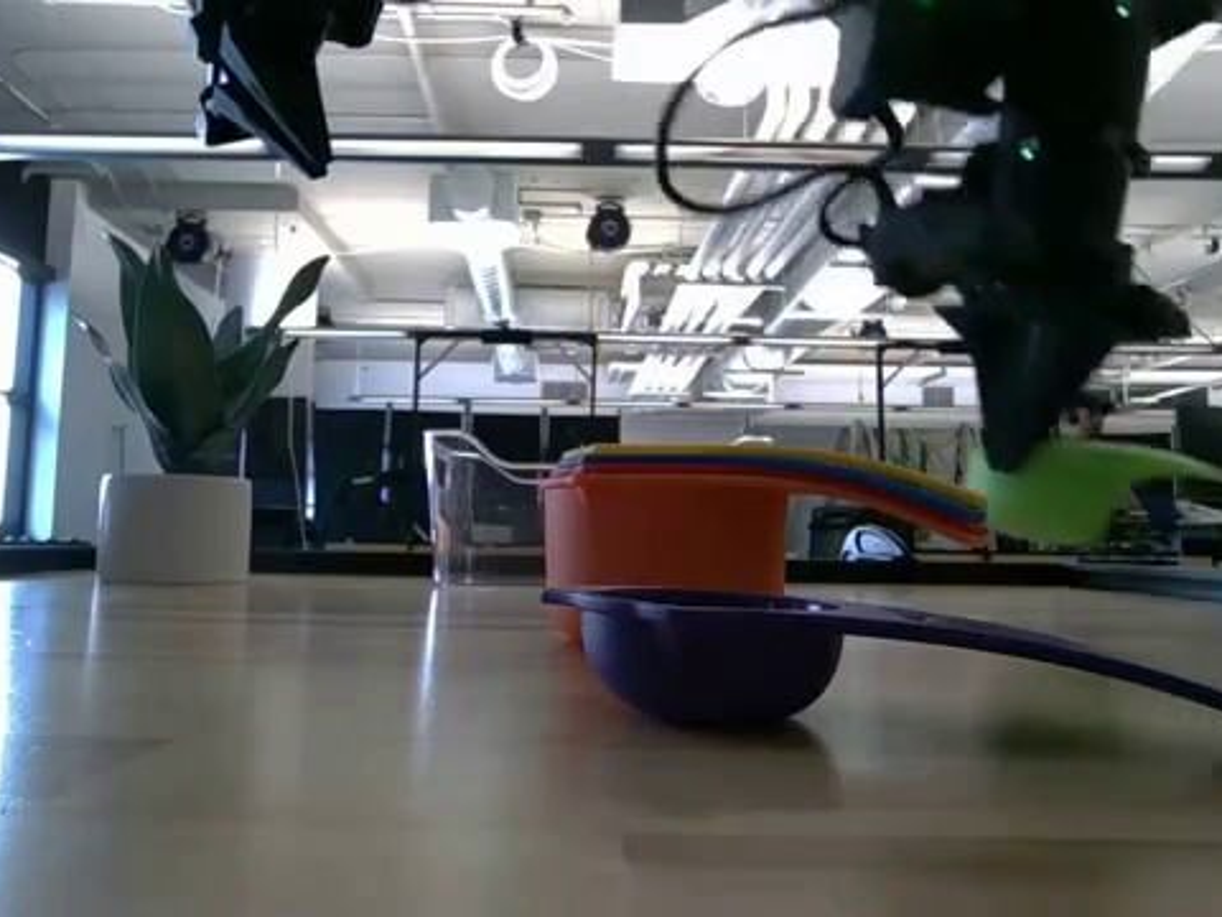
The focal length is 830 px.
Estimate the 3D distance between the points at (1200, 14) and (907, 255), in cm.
17.8
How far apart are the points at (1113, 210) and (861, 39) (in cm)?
12.9
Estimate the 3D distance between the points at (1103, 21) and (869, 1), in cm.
9.5
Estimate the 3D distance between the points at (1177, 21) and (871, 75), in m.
0.134
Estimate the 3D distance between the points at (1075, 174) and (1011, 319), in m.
0.063
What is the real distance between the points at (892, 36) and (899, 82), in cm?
2.2
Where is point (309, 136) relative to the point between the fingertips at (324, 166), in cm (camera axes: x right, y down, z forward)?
-0.5, -1.2, -1.3
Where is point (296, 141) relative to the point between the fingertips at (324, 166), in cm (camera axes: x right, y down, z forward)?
-1.2, -1.0, -1.1
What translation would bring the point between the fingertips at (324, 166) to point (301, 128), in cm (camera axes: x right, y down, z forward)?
-0.8, -1.5, -1.6
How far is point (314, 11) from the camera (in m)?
0.443
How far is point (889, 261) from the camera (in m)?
0.335
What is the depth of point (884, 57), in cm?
35.2
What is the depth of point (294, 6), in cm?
44.0
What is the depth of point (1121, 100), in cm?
34.7
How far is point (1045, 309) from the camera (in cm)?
34.0
